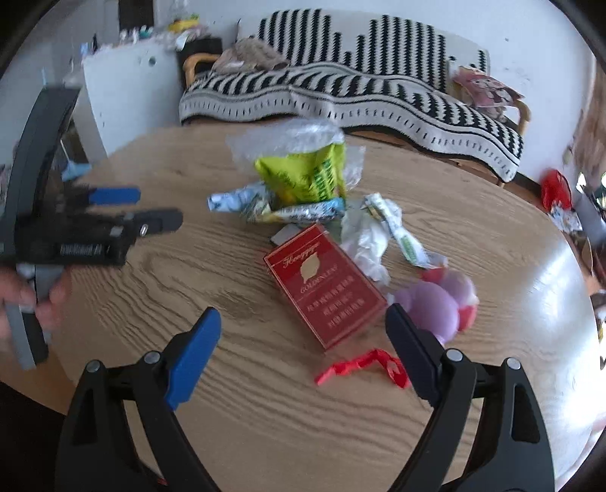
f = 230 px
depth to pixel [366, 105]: 0.746 m
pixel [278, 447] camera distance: 0.117 m
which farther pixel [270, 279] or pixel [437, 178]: Pixel [437, 178]
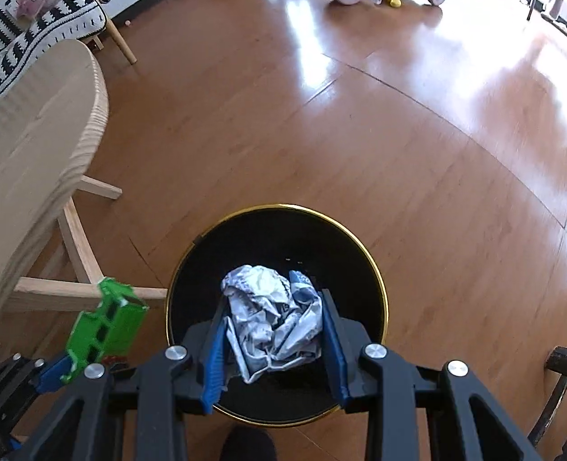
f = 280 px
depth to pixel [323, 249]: 0.350 m
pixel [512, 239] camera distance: 0.494 m
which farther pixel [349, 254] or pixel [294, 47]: Pixel [294, 47]
